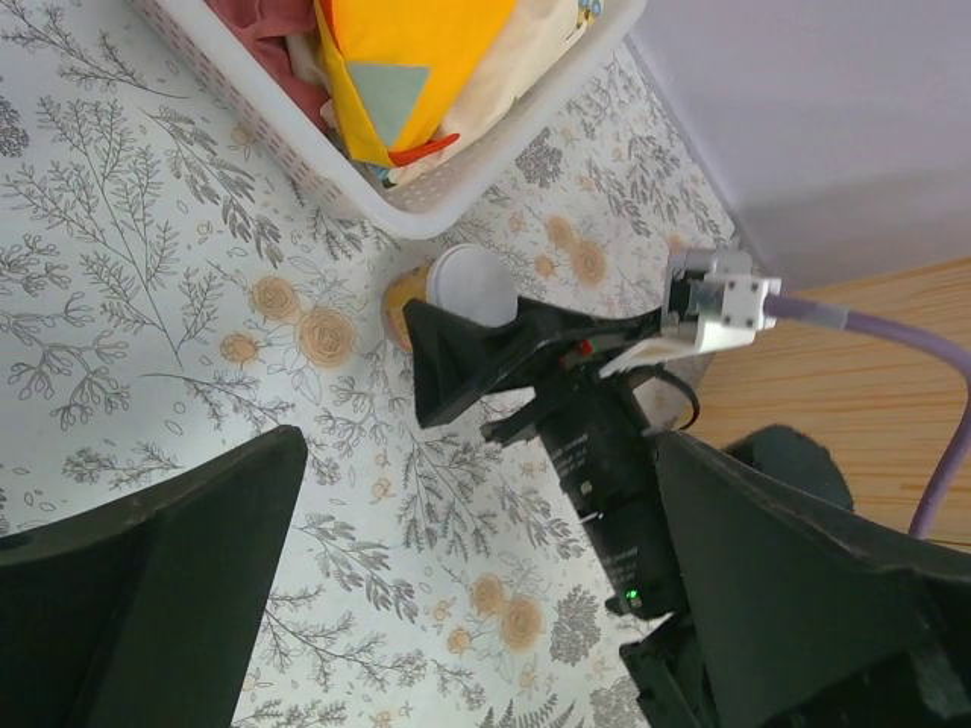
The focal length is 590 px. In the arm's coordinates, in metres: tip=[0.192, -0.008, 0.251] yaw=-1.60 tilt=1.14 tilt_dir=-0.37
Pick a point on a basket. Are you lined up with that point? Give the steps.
Basket: pixel (416, 211)
Spot straight below the gripper: (236, 453)
Offset right in the picture: about 0.064 m
Offset up in the picture: about 0.133 m
Picture right, in the arm's axes = (cos(yaw), sin(yaw)) = (cos(-1.60), sin(-1.60)) = (-0.029, -1.000)
Picture up, in the arm's axes = (-sin(yaw), cos(yaw)) = (1.000, -0.029)
Move = offset right * picture right + offset up * picture up = 0.064 * (-0.029, -1.000) + 0.133 * (1.000, -0.029) = (0.131, -0.068) m
New position = tip + move = (0.192, -0.008) + (0.131, -0.068) = (0.323, -0.076) m
Length of the move = sqrt(0.131^2 + (-0.068)^2) = 0.148 m
Lined up (within 0.02 m)? 0.148 >= 0.02, so no
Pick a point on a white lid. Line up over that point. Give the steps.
White lid: pixel (471, 281)
Spot straight below the gripper: (236, 453)
Offset right in the picture: about 0.115 m
Offset up in the picture: about 0.107 m
Picture right, in the arm's axes = (cos(yaw), sin(yaw)) = (cos(-1.60), sin(-1.60)) = (-0.029, -1.000)
Picture up, in the arm's axes = (-sin(yaw), cos(yaw)) = (1.000, -0.029)
Move = offset right * picture right + offset up * picture up = 0.115 * (-0.029, -1.000) + 0.107 * (1.000, -0.029) = (0.104, -0.118) m
New position = tip + move = (0.192, -0.008) + (0.104, -0.118) = (0.296, -0.126) m
Length of the move = sqrt(0.104^2 + (-0.118)^2) = 0.157 m
Lined up before moving (within 0.02 m)? 0.157 >= 0.02, so no
